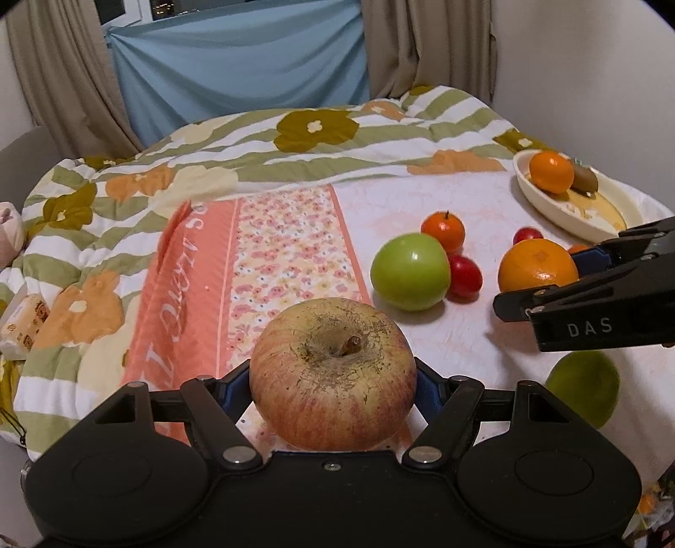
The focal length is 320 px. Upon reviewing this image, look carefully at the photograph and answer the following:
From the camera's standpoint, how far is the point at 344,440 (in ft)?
0.329

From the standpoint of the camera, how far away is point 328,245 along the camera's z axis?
0.929ft

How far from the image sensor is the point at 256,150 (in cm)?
85.8

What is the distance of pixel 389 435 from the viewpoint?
0.108 meters

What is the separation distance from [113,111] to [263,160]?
2.948 feet

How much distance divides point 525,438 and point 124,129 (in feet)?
5.263

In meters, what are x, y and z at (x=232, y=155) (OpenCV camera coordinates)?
(-0.301, -0.420, 0.856)

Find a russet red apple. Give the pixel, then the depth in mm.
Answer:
(333, 372), 106 mm

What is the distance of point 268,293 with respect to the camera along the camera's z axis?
0.818ft

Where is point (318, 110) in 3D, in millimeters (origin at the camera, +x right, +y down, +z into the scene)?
(-46, -616, 928)

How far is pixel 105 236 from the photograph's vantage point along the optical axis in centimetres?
68.4

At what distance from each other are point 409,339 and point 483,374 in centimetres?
5.7

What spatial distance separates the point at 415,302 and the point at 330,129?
0.823 meters

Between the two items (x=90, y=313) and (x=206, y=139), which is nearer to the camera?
(x=90, y=313)

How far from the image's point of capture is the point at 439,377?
0.113 metres

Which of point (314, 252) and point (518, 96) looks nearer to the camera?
point (314, 252)

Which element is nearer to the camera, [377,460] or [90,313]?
[377,460]

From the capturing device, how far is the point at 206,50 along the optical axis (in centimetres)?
100.5
